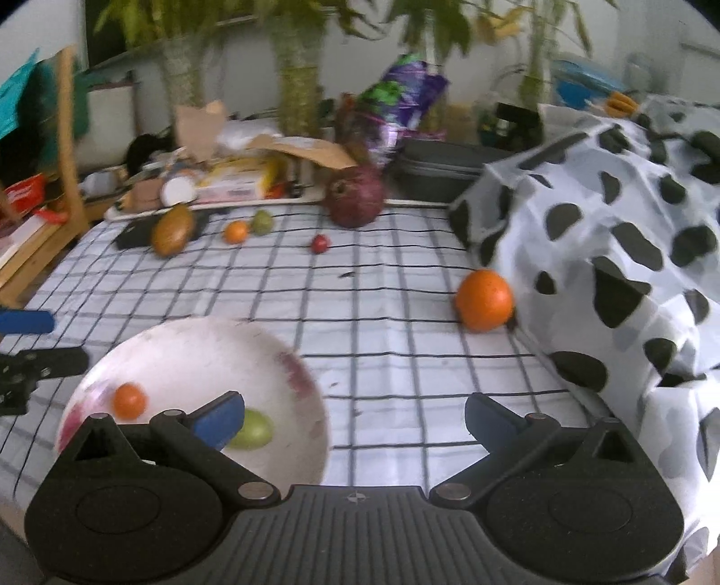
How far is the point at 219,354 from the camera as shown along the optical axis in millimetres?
244

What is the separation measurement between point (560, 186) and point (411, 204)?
0.206 m

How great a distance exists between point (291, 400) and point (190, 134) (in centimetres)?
47.1

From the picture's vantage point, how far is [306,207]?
0.449 meters

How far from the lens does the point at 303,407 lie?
0.673 ft

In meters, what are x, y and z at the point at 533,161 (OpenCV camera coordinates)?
(0.208, -0.178, 0.328)

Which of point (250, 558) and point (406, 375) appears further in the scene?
point (406, 375)

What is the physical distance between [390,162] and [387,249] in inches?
7.08

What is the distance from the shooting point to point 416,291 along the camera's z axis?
0.319 meters

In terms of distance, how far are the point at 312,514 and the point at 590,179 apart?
1.392 ft

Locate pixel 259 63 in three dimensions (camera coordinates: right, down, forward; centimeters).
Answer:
(-31.2, -80.2, 83.2)

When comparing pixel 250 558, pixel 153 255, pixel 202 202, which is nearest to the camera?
pixel 250 558

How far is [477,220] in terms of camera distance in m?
0.378

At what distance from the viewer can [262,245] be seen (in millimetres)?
384

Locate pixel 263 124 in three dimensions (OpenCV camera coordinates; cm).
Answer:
(-17.2, -34.6, 53.3)

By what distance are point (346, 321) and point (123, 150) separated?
100.6 cm

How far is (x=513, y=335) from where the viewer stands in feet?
0.917

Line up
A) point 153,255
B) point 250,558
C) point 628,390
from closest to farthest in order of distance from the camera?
point 250,558
point 628,390
point 153,255

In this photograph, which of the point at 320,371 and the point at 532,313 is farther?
the point at 532,313

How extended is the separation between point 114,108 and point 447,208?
1032 mm

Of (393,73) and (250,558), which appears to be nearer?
(250,558)

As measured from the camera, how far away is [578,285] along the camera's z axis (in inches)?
9.58

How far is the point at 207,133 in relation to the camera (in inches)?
18.79
